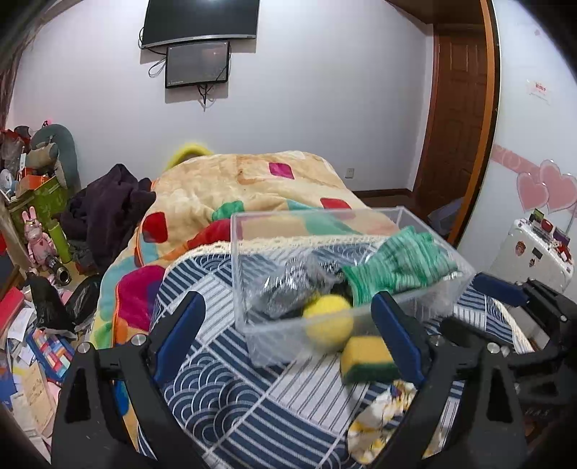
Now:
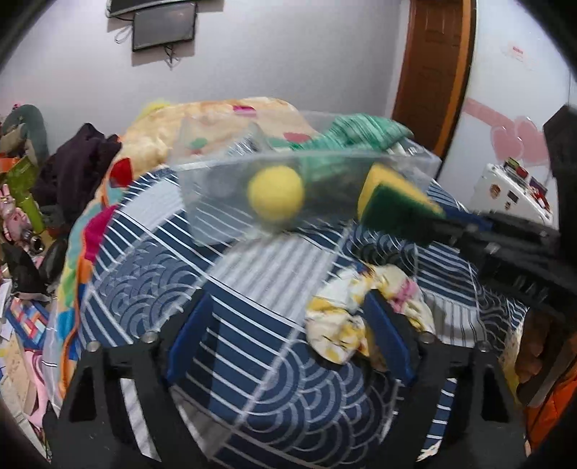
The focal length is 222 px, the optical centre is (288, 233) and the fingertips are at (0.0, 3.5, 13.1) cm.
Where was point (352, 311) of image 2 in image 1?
[382, 427]
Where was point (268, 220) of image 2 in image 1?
[320, 347]
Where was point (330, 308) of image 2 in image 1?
[367, 429]
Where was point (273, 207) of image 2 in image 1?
[327, 342]
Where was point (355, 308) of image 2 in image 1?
[385, 425]
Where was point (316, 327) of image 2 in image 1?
[354, 442]
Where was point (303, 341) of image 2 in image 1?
[343, 446]
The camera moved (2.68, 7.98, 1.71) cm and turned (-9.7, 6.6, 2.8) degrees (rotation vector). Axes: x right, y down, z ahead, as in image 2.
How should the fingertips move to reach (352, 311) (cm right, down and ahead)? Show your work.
Match in image 1: (382, 427)
Lens distortion: too large to triangulate
Estimated depth ≈ 11.7 cm
Right of the camera ≈ 3.6 cm
Down from the camera ≈ 4.4 cm
From the fingertips = (right, down, depth) − fingertips = (3.6, 4.4, 11.7) − (0.0, 3.5, 13.1) = (3.6, 0.9, -1.4) cm
Between the fingers? maybe
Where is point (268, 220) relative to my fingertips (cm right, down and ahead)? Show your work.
Match in image 1: (320, 347)
Lens distortion: too large to triangulate
Estimated depth ≈ 17.4 cm
Right of the camera = (x − centre x) × depth ÷ focal length = (268 − 288) × 17.4 ÷ 222 = -1.6 cm
Down from the camera = (y − centre y) × depth ÷ focal length = (220 − 233) × 17.4 ÷ 222 = -1.0 cm
From the fingertips = (right, down, depth) − fingertips = (-1.6, -1.0, 17.4) − (0.0, 3.5, 13.1) = (-1.6, -4.5, 4.3) cm
Between the fingers? no
